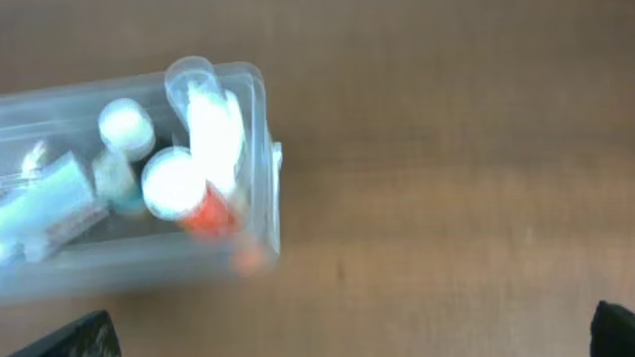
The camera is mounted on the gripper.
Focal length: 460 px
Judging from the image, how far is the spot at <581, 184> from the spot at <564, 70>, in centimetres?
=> I get 11.6 centimeters.
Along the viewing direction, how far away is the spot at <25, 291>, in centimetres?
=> Somewhere near 38.4 centimeters.
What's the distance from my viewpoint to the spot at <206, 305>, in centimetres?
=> Roughly 35.7 centimeters from the viewpoint.
